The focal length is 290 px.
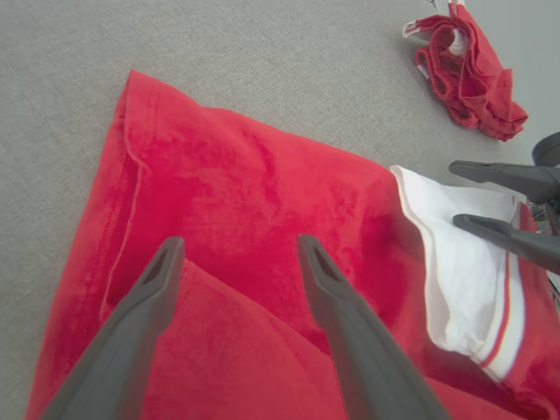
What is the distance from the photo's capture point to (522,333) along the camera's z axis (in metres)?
0.182

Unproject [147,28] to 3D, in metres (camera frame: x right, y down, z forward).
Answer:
(-0.081, -0.112, 0.172)

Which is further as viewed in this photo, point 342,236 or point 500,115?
point 500,115

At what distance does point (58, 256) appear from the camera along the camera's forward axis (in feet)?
0.340

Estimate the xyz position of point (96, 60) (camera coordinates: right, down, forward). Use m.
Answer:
(-0.098, -0.080, 0.145)

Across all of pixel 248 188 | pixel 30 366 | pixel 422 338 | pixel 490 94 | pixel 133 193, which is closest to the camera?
pixel 30 366

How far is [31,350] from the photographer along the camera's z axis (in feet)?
0.291

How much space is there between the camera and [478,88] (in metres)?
0.305

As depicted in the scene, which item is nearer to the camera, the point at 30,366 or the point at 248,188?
the point at 30,366

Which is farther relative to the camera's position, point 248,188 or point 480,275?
point 480,275

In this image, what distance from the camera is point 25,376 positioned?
0.279 ft

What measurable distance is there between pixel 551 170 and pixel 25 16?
33.6cm

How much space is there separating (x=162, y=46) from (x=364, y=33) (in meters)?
0.228

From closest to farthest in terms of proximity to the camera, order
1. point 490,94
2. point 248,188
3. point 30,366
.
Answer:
point 30,366
point 248,188
point 490,94

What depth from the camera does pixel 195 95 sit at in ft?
0.553

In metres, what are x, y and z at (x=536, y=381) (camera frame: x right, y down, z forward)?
(0.142, 0.095, 0.165)

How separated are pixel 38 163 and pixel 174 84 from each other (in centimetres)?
8.5

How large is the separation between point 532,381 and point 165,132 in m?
0.236

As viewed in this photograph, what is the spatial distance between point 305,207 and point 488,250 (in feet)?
0.422

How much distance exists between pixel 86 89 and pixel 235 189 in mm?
91

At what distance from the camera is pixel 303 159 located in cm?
16.3

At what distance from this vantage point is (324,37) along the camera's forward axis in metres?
0.269

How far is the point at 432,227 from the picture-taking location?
18.6 cm
